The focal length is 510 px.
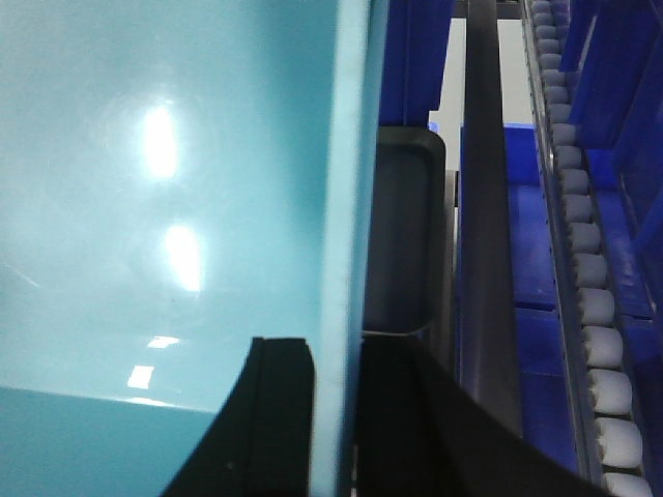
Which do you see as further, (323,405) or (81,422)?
(81,422)

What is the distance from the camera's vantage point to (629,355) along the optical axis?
0.374m

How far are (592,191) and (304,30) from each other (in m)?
0.404

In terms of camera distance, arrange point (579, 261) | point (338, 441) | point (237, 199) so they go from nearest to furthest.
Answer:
1. point (338, 441)
2. point (237, 199)
3. point (579, 261)

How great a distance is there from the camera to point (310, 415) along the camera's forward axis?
84mm

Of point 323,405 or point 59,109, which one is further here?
point 59,109

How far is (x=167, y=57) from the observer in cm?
18.9

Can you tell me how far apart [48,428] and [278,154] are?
0.145 metres

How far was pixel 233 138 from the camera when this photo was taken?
18.6cm

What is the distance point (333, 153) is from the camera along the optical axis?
102 millimetres

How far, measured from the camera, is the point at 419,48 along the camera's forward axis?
17.65 inches

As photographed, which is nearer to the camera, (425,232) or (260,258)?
(260,258)

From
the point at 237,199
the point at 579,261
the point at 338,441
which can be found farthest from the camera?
the point at 579,261

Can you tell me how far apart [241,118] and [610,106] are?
417 mm

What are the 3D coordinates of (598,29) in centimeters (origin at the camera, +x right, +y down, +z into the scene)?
(23.1, -17.4, 44.6)

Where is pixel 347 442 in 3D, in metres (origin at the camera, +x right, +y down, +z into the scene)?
(0.003, 0.033, 0.079)

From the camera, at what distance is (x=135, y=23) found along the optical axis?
0.621 ft

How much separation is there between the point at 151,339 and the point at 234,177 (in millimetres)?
79

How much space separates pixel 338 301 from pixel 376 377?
16 millimetres

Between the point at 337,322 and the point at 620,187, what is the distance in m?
0.471

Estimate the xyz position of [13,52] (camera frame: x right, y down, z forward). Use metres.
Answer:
(-0.121, -0.068, 0.196)

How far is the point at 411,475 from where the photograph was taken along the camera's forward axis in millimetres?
70

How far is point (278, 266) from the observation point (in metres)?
0.196
